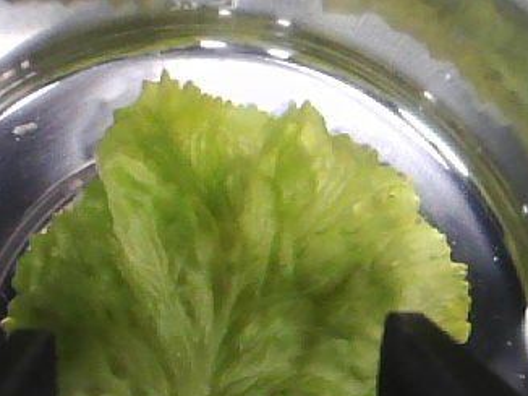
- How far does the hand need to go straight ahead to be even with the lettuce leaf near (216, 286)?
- around 8.1 cm
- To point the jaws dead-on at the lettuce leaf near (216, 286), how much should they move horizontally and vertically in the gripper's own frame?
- right by 0.2 cm, then down by 3.1 cm
